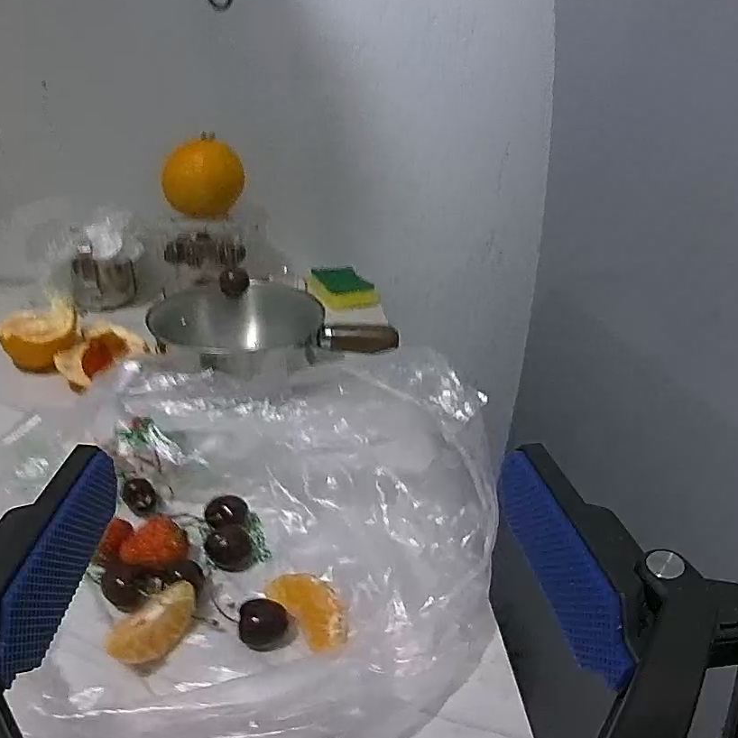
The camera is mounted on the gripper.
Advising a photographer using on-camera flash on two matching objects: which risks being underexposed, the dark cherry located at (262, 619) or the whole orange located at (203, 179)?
the whole orange
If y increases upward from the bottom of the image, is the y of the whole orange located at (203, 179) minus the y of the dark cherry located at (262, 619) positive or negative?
positive
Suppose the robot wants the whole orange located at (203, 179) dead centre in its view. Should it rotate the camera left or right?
left
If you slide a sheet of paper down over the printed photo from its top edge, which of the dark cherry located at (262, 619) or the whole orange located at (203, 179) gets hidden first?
the whole orange
